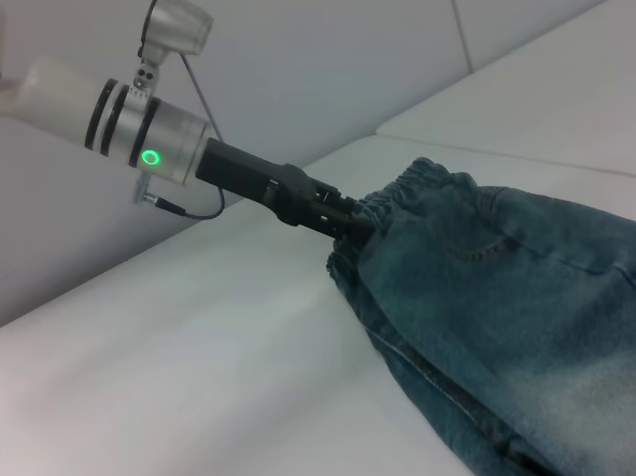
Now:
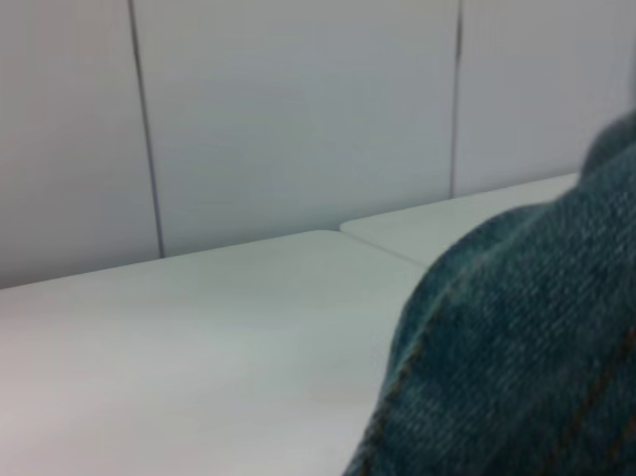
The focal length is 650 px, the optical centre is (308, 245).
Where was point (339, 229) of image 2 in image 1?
[376, 133]
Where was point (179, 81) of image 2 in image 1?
[214, 66]
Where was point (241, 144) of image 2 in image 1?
[275, 94]
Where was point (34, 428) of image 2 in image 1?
[193, 317]
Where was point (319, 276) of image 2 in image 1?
[357, 175]
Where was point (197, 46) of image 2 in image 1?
[218, 36]
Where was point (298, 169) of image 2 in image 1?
[325, 96]
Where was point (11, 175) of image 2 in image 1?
[129, 172]
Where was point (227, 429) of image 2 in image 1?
[300, 287]
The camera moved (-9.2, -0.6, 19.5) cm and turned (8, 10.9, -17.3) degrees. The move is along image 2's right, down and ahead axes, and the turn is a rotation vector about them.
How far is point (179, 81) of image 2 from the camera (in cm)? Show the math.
Match in image 1: (214, 66)
Lens distortion: small
Corrected for the turn = (214, 66) rotated by (-8, -10.9, 17.3) degrees = (135, 116)
Disparity in x = 135 − 179 = -44 px
Pixels from centre = 135 − 308 = -173 px
Depth = (focal length × move right − pixels from centre × move ahead) ÷ disparity = (650 × (-9.2) − (-173) × 19.5) ÷ (-44) = (-5980 − (-3373.5)) ÷ (-44) = -2606.5 ÷ (-44) = 59.2 cm
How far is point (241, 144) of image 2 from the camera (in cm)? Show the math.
Match in image 1: (275, 94)
Lens distortion: small
Corrected for the turn = (275, 94) rotated by (-8, -10.9, 17.3) degrees = (186, 162)
Disparity in x = 186 − 241 = -55 px
Pixels from centre = 186 − 308 = -122 px
Depth = (focal length × move right − pixels from centre × move ahead) ÷ disparity = (650 × (-9.2) − (-122) × 19.5) ÷ (-55) = (-5980 − (-2379)) ÷ (-55) = -3601 ÷ (-55) = 65.5 cm
